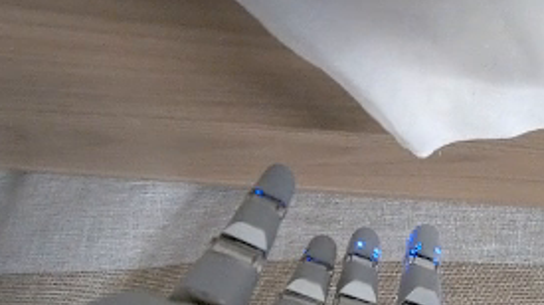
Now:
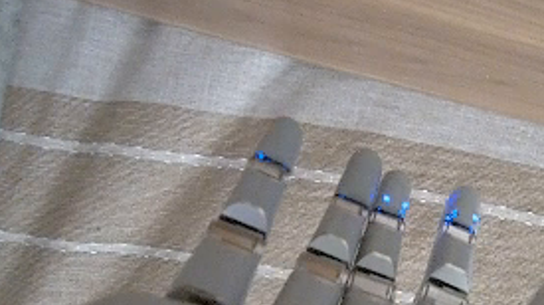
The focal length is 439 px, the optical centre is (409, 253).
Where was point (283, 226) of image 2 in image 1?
out of view
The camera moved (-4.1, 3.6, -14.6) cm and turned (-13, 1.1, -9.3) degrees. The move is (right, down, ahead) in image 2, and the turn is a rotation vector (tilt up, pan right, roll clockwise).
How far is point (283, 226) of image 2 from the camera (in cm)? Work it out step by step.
Same point in image 1: out of view, so can't triangulate
Estimated depth: about 50.1 cm
